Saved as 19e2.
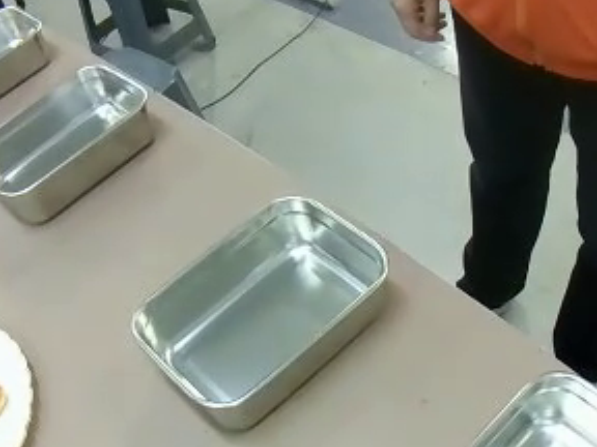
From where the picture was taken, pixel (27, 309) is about 66 centimeters away.
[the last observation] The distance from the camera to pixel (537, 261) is 169 centimeters.
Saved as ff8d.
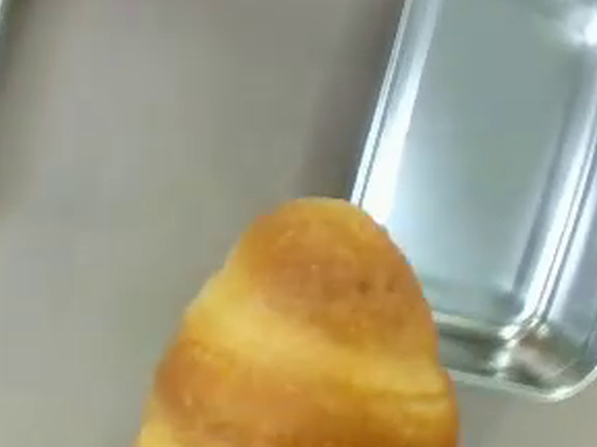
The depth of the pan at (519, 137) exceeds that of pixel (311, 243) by 23 centimeters.
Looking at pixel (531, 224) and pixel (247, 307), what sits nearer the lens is pixel (247, 307).
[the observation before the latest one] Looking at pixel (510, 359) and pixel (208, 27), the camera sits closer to pixel (510, 359).
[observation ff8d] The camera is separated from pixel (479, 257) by 34 centimeters.
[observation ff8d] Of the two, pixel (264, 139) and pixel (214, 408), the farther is pixel (264, 139).
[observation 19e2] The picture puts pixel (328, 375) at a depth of 57 centimeters.
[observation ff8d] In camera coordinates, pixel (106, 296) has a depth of 31 centimeters.
